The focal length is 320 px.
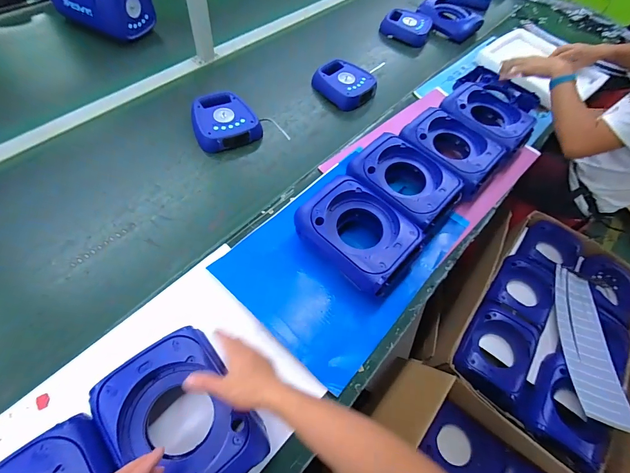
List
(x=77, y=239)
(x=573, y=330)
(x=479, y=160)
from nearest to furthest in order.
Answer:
(x=77, y=239), (x=479, y=160), (x=573, y=330)

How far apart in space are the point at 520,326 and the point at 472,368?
0.190 metres

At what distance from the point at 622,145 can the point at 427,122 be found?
502mm

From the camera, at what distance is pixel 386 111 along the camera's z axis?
92.0 centimetres

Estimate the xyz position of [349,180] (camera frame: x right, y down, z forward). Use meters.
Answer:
(0.071, -0.114, 0.663)

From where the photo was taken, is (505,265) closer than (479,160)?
No

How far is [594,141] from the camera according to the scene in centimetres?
80.0

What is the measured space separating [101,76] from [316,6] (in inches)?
31.05

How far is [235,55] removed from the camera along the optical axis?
3.269 ft

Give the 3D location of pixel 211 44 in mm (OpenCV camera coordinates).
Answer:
(-289, -533, 900)

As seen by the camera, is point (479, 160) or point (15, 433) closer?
point (15, 433)

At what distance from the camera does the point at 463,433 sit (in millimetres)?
869

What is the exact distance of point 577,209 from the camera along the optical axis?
1.048 metres

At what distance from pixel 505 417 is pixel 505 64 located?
959 millimetres

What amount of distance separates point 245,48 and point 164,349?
92.1cm

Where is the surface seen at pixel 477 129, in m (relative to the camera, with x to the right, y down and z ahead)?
(0.390, -0.255, 0.776)

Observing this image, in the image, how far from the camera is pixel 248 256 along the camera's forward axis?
66.8 cm

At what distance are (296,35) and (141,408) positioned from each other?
3.588 feet

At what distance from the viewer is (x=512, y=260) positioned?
1.027 m

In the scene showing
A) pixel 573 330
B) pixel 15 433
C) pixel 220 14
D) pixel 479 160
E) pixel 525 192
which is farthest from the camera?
pixel 525 192

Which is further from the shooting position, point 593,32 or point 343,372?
point 593,32

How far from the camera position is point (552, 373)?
826 millimetres

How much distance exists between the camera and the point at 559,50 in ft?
3.356
